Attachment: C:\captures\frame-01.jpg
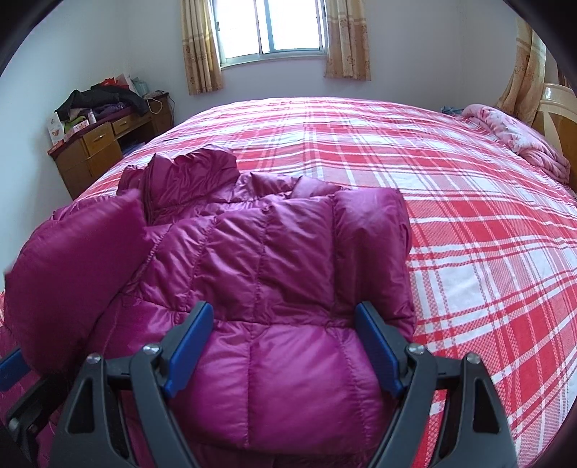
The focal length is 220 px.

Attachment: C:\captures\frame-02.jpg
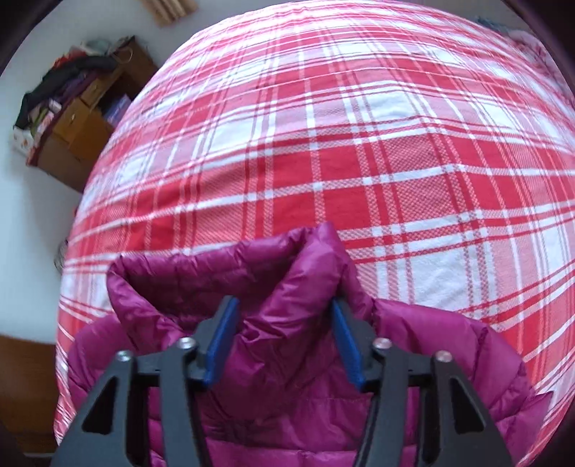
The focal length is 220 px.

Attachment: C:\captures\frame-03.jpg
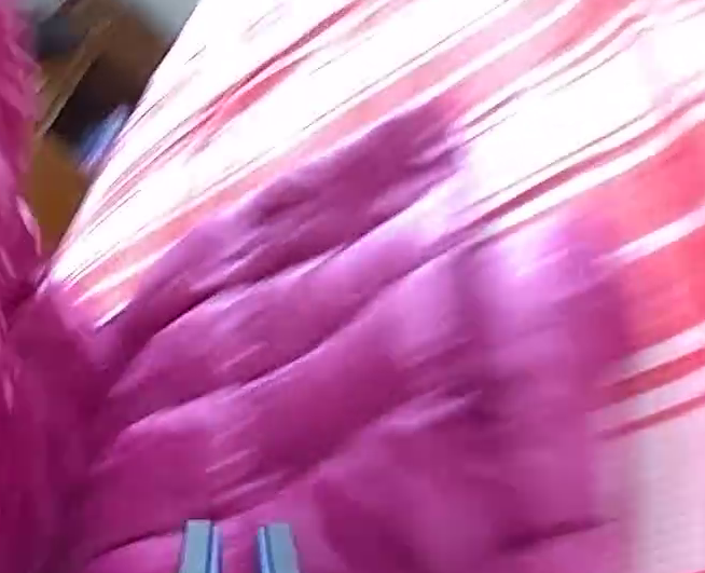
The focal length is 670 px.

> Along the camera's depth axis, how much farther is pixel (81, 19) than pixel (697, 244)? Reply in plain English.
Approximately 183.9 cm.
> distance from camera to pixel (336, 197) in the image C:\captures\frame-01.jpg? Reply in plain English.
Approximately 14.5 cm.
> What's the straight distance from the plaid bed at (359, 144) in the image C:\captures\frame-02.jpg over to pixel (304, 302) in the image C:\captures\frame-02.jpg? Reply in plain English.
Around 13.3 cm.
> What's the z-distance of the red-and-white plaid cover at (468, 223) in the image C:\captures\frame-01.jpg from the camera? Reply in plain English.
Looks like 17.7 cm.
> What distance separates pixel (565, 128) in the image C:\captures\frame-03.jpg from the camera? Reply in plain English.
Around 24.8 cm.
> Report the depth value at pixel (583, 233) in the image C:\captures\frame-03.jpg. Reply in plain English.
20.3 cm or so.
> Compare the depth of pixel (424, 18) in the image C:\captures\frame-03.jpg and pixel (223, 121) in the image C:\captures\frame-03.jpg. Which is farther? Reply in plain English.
That's pixel (223, 121) in the image C:\captures\frame-03.jpg.
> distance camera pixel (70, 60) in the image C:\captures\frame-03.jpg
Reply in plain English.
193.3 cm from the camera.
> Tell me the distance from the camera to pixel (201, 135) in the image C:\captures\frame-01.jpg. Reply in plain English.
It's 49.9 cm away.
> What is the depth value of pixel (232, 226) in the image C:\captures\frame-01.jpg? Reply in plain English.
Roughly 14.8 cm.
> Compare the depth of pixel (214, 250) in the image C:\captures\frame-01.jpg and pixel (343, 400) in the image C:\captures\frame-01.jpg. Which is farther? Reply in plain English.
I'd go with pixel (214, 250) in the image C:\captures\frame-01.jpg.
